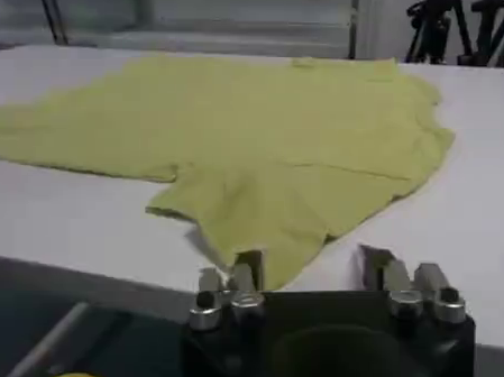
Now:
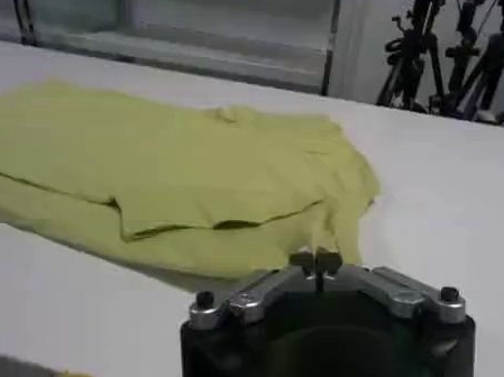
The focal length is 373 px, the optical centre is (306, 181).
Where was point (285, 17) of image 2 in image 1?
out of view
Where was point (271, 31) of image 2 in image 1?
[289, 11]
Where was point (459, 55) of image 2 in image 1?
[486, 8]
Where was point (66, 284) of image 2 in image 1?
[164, 228]
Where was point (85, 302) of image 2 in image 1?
[185, 240]
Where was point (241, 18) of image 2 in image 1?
[259, 1]
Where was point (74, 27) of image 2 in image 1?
[102, 29]
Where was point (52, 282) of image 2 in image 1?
[151, 228]
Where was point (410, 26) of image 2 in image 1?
out of view
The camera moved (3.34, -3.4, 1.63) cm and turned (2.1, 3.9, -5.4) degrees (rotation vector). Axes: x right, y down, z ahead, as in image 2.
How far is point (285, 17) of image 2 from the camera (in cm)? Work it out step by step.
Match in image 1: out of view, so can't triangulate
Depth ≈ 141.1 cm
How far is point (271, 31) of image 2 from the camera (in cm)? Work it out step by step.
Match in image 1: (289, 11)
Lens distortion: small
Without the rotation = (289, 11) rotated by (-2.1, -3.9, 5.4) degrees = (279, 25)
Parallax in x = 279 - 271 = 8 px, too small to triangulate
Depth ≈ 144.7 cm
